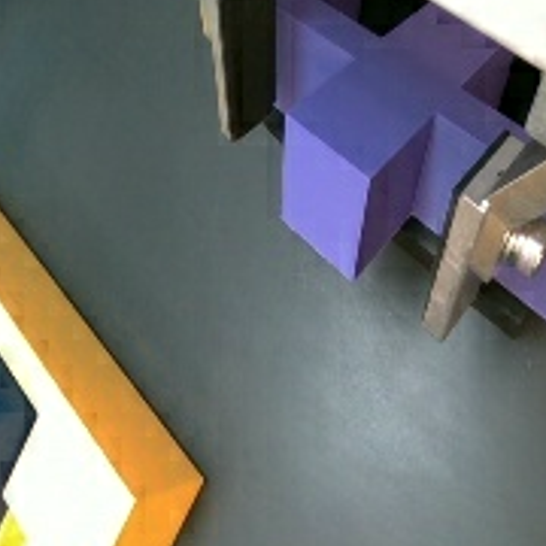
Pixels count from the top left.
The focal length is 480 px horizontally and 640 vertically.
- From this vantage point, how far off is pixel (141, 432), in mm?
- approximately 229 mm
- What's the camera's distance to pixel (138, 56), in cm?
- approximately 29.4 cm
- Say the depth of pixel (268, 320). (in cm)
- approximately 23.4 cm
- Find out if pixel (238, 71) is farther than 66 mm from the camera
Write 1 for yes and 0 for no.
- 1
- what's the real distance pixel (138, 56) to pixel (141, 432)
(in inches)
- approximately 6.7 in
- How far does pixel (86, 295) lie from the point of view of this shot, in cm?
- approximately 28.6 cm
